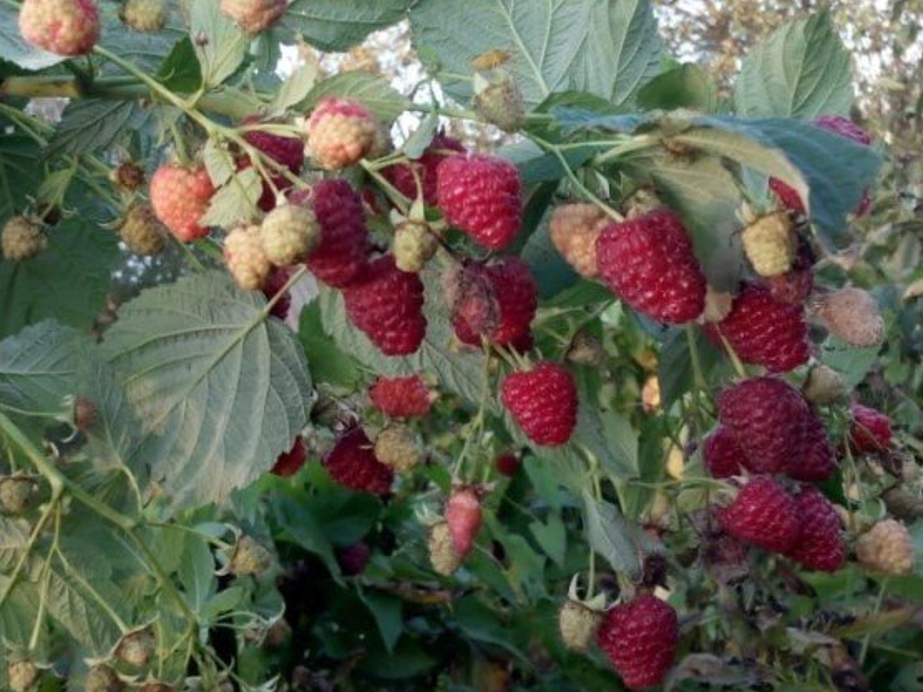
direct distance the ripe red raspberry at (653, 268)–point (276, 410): 12.7cm
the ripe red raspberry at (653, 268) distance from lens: 46.6cm
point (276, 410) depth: 55.9cm
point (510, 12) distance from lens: 54.3cm
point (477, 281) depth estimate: 49.3cm
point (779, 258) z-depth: 47.0cm
